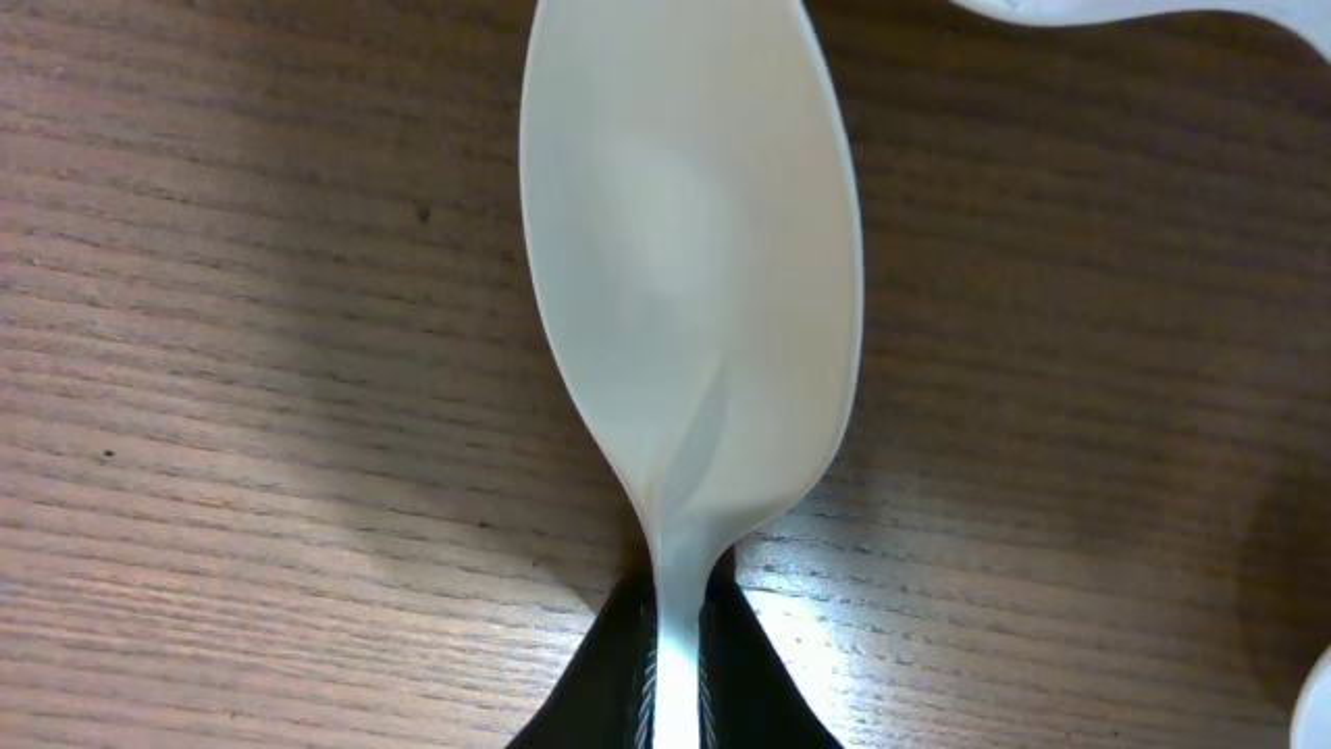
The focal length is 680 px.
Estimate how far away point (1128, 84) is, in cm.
7.0
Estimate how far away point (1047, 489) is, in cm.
8.8
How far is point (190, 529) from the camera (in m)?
0.09
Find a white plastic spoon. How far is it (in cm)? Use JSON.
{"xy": [691, 271], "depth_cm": 7.7}
